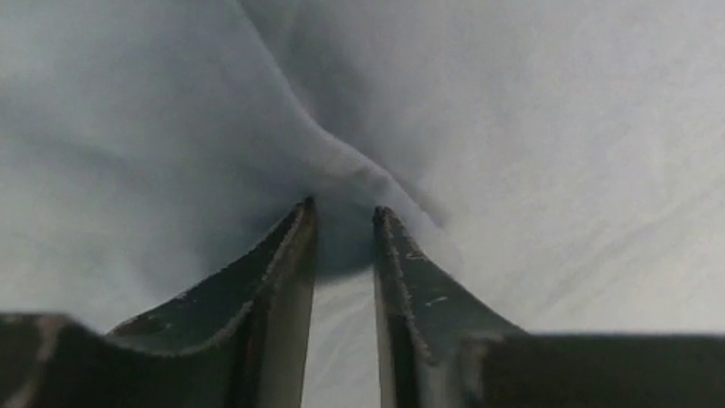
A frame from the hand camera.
- Is the closest approach of the TCP's axis to the cloth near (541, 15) within 2.3 cm? Answer yes or no.
- no
- The cloth is how far from the camera (cm)? Tell me briefly.
- Its depth is about 15.7 cm.
